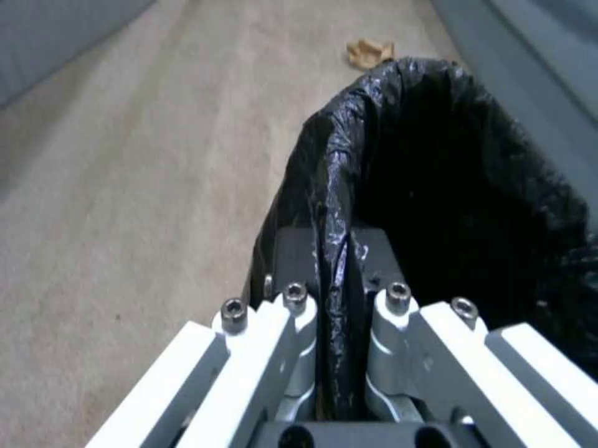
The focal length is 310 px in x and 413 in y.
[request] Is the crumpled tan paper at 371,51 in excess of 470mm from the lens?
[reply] yes
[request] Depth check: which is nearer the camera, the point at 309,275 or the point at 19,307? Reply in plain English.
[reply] Depth-wise, of the point at 309,275 and the point at 19,307, the nearer is the point at 309,275.
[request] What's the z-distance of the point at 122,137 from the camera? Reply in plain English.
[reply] The estimated depth of the point at 122,137 from the camera is 634mm.
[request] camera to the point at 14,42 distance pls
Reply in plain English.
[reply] Measured from the camera, the point at 14,42 is 593mm away.
